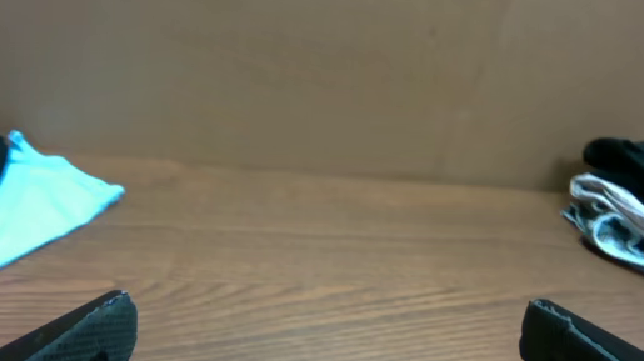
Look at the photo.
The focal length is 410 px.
Q1. distance camera the spot at pixel column 285, row 25
Give it in cm. Leave out the unit.
A1. 52.2

Q2. The spot at pixel column 9, row 229 — depth? Give it in cm. Leave out the unit.
A2. 41.8

Q3. How far do you reckon the spot at pixel column 554, row 285 is from the spot at pixel column 285, row 25? Give it in cm. Leave out the unit.
A3. 48.2

